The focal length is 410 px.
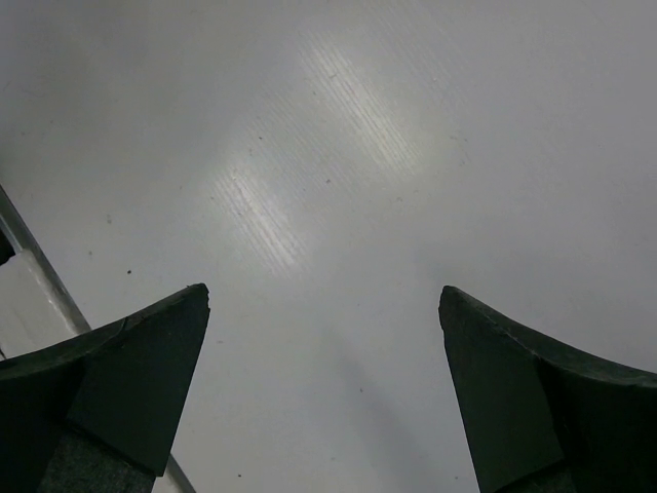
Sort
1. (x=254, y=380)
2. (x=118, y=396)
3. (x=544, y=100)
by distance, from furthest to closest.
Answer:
(x=254, y=380)
(x=544, y=100)
(x=118, y=396)

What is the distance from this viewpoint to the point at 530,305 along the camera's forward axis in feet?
1.061

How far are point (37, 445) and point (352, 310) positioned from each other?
11.49 inches

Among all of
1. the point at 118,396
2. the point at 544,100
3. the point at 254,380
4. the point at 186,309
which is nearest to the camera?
the point at 118,396

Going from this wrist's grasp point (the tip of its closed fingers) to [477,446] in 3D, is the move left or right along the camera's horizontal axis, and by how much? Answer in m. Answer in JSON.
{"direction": "right", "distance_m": 0.044}

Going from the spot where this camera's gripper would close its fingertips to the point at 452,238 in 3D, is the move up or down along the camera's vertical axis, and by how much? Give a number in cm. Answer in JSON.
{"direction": "up", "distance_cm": 2.3}

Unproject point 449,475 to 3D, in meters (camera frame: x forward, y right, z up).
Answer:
(0.338, 0.095, -0.195)

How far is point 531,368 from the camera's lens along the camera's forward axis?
7.9 cm

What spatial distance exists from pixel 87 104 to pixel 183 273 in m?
0.196

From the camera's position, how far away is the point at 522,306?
1.065 ft

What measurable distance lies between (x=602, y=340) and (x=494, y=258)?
0.104 m

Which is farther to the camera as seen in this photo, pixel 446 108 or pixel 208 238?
pixel 208 238

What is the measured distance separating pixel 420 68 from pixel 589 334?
0.255 m

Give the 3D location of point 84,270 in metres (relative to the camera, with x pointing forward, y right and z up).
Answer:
(0.402, -0.253, -0.026)

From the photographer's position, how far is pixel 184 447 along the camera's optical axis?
385mm

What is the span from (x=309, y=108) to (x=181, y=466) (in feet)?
1.179

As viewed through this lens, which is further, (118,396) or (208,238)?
(208,238)

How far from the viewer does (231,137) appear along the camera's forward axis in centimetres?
36.8

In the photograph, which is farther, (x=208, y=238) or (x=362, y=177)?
(x=208, y=238)

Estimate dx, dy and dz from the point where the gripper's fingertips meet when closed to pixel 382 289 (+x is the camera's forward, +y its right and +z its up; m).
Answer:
(0.196, 0.044, -0.020)

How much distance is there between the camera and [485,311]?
0.115m

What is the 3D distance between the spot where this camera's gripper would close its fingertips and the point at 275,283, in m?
0.221

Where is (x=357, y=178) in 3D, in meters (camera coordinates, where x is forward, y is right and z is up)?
(0.347, 0.018, 0.057)

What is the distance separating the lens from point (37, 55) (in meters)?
0.407

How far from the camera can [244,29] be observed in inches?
14.32

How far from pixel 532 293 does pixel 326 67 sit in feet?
0.841

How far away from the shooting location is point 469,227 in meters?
0.331
